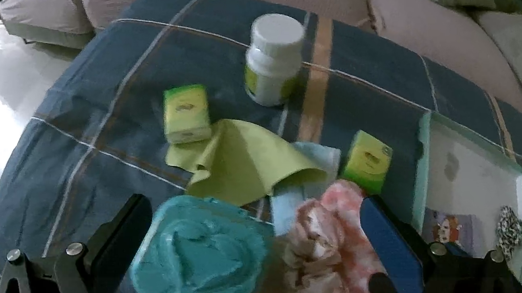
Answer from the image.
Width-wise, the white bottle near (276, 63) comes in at 58mm.
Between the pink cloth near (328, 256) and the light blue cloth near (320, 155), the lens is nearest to the pink cloth.
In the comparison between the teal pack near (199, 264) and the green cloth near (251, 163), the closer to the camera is the teal pack.
